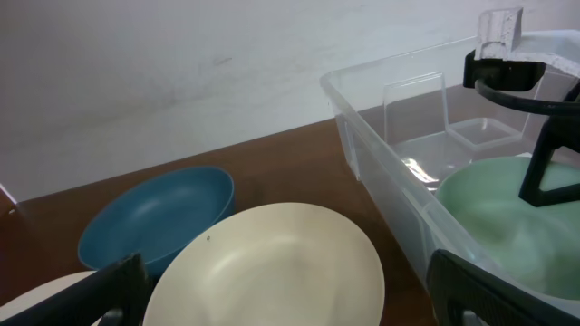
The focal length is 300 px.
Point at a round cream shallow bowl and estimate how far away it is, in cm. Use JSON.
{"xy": [281, 268], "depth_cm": 31.2}
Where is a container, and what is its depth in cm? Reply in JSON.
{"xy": [421, 127], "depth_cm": 47.0}
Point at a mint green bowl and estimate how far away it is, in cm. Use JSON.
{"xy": [528, 235], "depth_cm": 24.4}
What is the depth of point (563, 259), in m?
0.227
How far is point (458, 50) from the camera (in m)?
0.421
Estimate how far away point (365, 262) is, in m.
0.253
